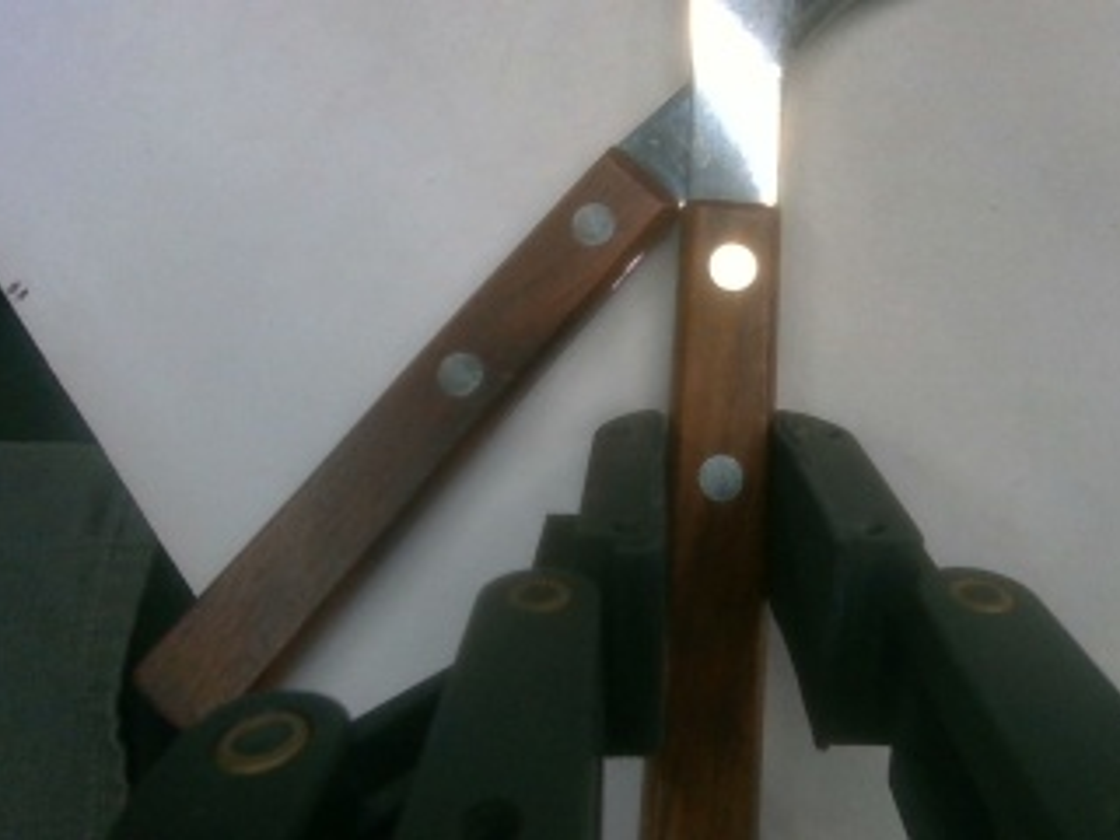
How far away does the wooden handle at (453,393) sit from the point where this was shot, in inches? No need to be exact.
4 inches or so.
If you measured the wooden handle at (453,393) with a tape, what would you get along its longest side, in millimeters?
My estimate is 94 millimeters.
